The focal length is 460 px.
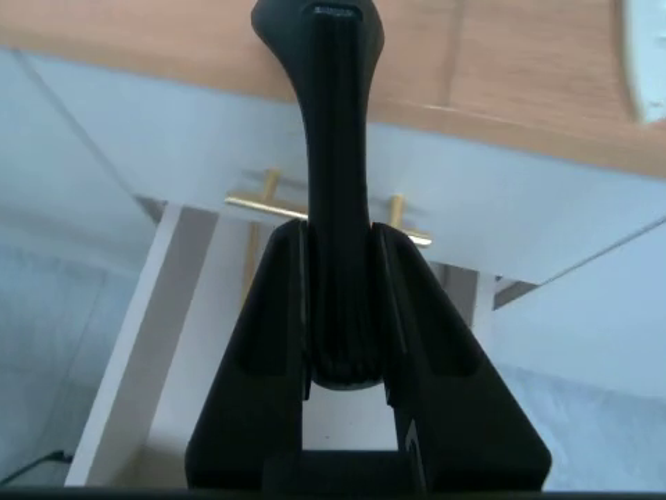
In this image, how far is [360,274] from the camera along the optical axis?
0.123 meters

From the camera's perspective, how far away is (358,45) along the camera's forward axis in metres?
0.150

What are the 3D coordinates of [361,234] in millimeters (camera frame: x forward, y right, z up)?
(130, 8, 5)

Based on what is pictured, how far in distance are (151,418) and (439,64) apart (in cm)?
49.0

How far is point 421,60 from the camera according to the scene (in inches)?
10.04

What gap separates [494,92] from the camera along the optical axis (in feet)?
0.824

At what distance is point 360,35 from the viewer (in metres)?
0.151

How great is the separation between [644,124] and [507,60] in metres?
0.079

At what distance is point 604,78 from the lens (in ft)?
0.840

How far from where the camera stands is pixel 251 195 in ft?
1.330

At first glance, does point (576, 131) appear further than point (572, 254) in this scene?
No

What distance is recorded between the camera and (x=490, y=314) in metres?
0.492

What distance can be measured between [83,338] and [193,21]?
3.037 ft

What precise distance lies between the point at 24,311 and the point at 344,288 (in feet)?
3.718

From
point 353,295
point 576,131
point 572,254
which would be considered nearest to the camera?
point 353,295

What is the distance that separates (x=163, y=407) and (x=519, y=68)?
515mm

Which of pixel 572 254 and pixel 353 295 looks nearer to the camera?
pixel 353 295

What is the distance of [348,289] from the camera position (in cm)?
12.0

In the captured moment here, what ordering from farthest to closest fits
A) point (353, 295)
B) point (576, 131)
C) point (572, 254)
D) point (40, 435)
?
point (40, 435) > point (572, 254) > point (576, 131) > point (353, 295)

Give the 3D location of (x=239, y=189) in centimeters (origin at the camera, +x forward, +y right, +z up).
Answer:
(40.3, -8.5, 5.4)

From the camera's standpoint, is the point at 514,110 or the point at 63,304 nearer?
the point at 514,110

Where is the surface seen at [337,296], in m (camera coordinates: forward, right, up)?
(0.118, 0.001, -0.012)

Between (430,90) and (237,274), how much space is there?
410 millimetres
